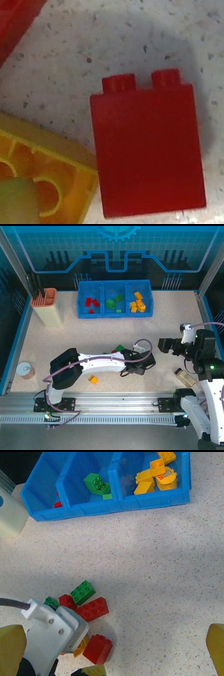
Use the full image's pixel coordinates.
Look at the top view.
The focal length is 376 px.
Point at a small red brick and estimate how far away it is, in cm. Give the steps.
Position in the image: (148, 144)
Endpoints: (141, 88), (155, 212)
Size in the image = sqrt((155 - 141)^2 + (212 - 88)^2) = 125 px
Actual size ≈ 3.8 cm
Depth = focal length * actual size / size in the image = 376 * 3.8 / 125 = 11.4 cm
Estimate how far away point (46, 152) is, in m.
0.121
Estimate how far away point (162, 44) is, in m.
0.144
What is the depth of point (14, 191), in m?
0.082
